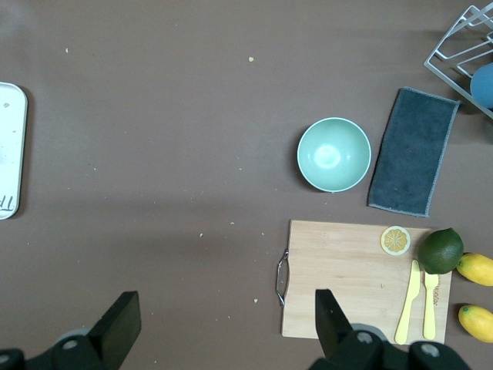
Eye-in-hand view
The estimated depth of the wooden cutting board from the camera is 58cm.
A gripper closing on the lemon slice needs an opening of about 6cm.
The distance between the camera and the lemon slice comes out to 57cm.
